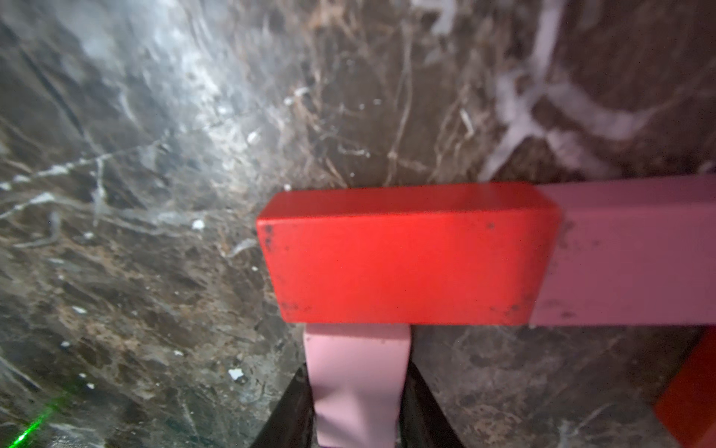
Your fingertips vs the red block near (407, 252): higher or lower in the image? Lower.
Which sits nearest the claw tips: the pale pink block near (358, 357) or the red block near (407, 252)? The pale pink block.
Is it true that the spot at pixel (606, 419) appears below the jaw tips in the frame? Yes.
